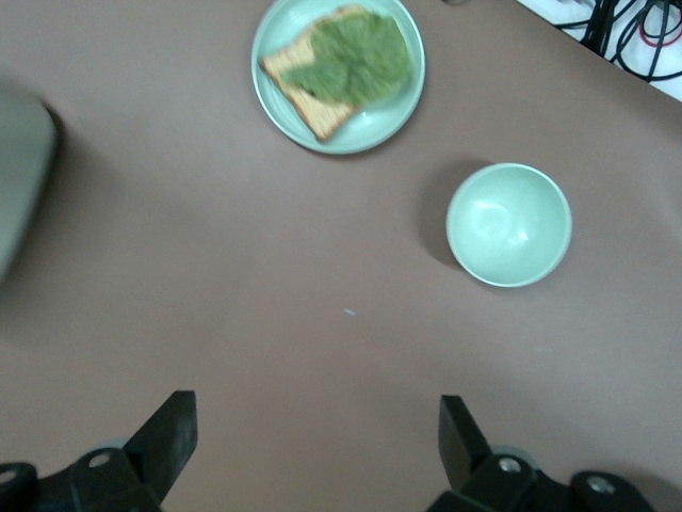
What distance separates point (513, 480) from the camera? Measure in cm. Digits only.
9.8
How far is point (151, 326) from me, looking through this camera? Measure in cm. Digits only.
51.9
Distance of point (449, 429) relative to point (377, 107)? Measure in cm. Digits only.
42.7
Checking: how far is point (329, 268) from my camera right now? Measure in cm. Digits only.
51.2
What's the z-distance of point (94, 220) from the camera? Measure in cm. Digits only.
51.3
